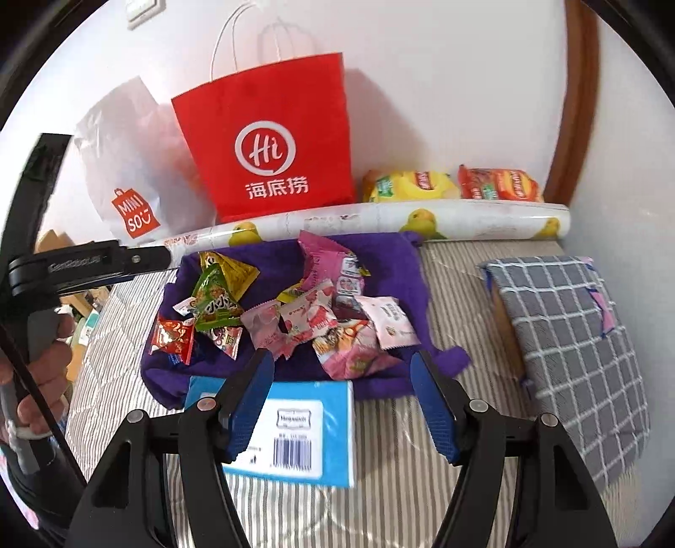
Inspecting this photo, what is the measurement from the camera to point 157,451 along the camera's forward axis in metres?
0.06

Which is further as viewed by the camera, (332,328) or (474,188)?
(474,188)

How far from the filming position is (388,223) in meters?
0.34

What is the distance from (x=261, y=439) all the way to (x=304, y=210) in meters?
0.28

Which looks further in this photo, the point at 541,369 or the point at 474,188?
the point at 474,188

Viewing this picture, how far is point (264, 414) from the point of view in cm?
18.5

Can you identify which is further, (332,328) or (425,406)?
(332,328)

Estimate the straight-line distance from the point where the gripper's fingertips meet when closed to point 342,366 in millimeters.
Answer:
105

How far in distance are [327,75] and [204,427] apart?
334mm

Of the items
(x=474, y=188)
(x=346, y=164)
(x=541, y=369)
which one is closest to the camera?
(x=541, y=369)

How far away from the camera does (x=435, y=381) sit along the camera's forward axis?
0.284ft

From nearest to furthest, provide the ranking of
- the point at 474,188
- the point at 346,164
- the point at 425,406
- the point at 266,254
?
1. the point at 425,406
2. the point at 346,164
3. the point at 266,254
4. the point at 474,188

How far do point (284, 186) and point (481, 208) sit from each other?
0.950ft

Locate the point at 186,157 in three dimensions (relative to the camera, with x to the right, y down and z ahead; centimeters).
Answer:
(-25.7, -21.3, 33.2)

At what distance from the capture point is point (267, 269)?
36.3cm

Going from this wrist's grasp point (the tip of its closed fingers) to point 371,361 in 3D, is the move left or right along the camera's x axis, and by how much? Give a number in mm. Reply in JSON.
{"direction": "right", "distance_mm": 25}

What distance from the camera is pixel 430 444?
206 mm

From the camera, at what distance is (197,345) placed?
0.916ft

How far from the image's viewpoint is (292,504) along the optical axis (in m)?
0.18

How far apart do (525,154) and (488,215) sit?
252 millimetres

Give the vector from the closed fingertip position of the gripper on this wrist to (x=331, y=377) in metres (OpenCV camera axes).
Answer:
(-0.011, 0.049, 0.105)

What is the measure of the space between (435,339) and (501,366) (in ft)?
0.29

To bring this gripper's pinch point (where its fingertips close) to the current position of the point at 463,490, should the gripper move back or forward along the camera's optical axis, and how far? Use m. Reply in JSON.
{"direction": "back", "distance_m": 0.087}

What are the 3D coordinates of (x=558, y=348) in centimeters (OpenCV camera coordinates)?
(24.2, 7.0, 21.1)

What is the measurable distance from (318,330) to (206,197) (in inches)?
12.68

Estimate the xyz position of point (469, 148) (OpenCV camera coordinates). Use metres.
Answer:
(0.245, -0.266, 0.407)

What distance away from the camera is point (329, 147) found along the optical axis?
305mm
